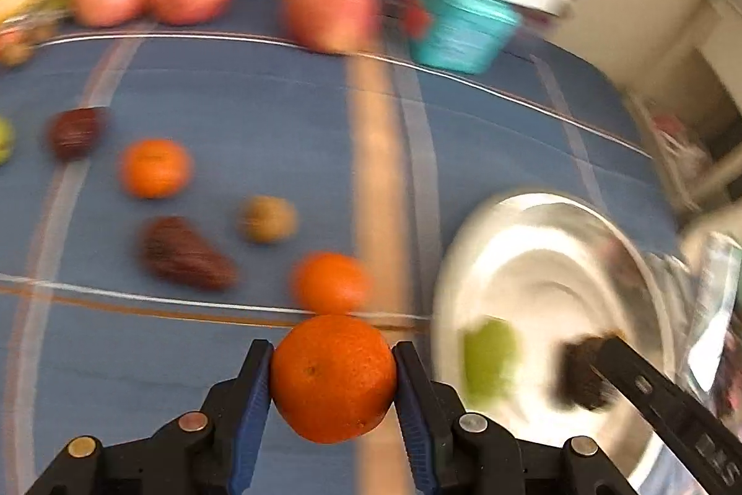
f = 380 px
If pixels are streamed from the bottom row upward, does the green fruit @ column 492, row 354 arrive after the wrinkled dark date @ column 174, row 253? No.
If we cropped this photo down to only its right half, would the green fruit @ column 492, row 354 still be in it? Yes.
